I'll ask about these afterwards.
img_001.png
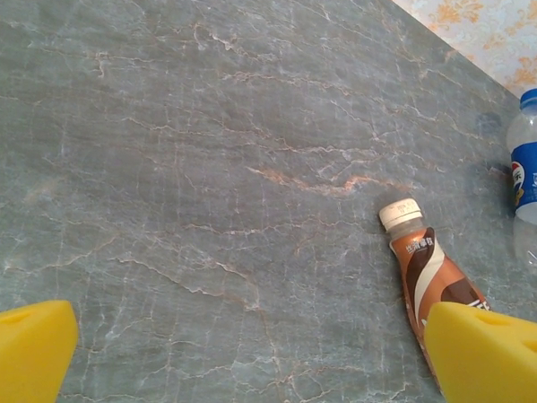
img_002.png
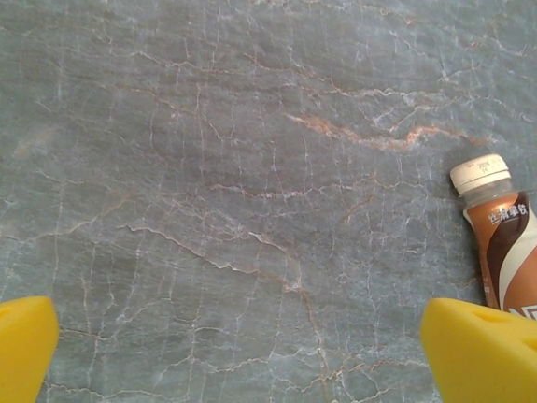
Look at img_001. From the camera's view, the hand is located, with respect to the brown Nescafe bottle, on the left.
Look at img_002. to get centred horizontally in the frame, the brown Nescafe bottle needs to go left.
